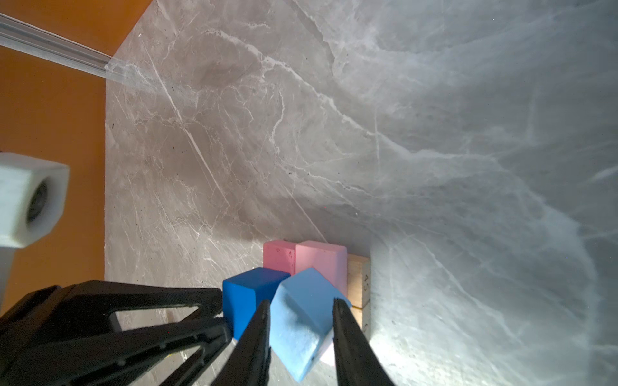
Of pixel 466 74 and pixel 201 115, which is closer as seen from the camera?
pixel 466 74

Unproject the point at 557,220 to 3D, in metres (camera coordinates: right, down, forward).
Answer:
(0.108, 0.013, 0.092)

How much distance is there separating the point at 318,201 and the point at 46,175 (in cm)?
14.0

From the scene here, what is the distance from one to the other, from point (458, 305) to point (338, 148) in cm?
10.8

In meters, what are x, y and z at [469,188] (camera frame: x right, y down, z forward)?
(0.085, 0.001, 0.110)

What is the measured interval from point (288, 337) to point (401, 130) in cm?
12.0

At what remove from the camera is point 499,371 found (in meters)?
0.10

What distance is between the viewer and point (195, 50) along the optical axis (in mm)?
275

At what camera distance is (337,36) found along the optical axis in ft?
0.51

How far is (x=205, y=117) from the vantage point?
258 mm

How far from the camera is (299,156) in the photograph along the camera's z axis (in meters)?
0.17

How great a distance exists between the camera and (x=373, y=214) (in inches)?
5.43

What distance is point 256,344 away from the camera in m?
0.07

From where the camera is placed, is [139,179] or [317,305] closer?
[317,305]

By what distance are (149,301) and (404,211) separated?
0.526ft

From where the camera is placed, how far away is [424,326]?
120 mm

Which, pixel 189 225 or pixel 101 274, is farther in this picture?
pixel 101 274

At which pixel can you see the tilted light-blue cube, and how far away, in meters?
(294, 334), 0.099 meters
